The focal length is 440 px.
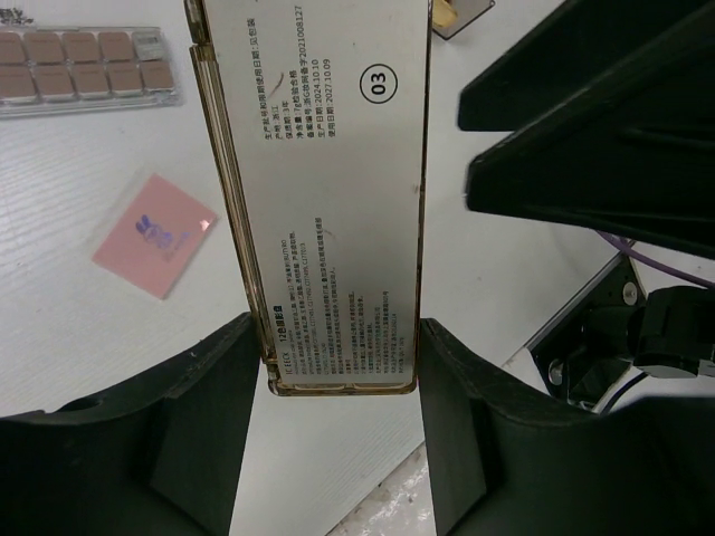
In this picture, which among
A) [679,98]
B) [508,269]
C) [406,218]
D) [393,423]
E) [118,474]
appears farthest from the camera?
[508,269]

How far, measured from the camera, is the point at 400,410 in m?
0.395

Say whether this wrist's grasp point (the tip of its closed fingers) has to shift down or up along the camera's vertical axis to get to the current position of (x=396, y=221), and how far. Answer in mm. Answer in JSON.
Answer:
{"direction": "up", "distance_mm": 31}

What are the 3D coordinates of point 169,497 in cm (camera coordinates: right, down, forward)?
(-3.3, 4.0, 7.8)

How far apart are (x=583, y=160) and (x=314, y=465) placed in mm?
329

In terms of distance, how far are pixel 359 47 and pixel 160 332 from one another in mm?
273

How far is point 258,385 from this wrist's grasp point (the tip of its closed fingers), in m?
0.212

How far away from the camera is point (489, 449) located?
66mm

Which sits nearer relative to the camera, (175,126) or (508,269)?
(175,126)

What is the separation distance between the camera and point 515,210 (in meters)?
0.104

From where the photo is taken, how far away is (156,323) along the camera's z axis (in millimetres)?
307

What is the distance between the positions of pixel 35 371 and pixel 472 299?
362 millimetres

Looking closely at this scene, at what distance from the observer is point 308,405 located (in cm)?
35.6

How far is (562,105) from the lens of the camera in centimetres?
9.2

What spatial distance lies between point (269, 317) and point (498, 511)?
8.4cm

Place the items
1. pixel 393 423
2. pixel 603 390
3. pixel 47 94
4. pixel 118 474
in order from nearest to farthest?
1. pixel 118 474
2. pixel 47 94
3. pixel 393 423
4. pixel 603 390

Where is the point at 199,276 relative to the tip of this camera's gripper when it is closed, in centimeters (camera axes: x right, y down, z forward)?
(-10.8, -1.6, 17.3)

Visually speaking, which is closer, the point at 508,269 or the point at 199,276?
the point at 199,276

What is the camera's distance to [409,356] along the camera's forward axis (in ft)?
0.463

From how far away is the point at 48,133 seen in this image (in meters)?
0.283

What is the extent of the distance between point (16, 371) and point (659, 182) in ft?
1.109

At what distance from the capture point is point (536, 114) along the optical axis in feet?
0.464

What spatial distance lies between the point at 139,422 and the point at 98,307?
0.864 feet

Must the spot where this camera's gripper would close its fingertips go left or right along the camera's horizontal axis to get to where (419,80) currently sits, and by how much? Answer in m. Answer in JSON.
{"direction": "right", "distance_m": 0.020}

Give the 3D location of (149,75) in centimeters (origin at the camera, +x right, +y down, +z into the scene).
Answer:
(-14.3, -14.0, 30.3)

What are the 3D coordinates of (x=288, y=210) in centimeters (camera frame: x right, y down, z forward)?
(-1.6, -1.6, 11.1)

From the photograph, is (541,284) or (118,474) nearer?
(118,474)
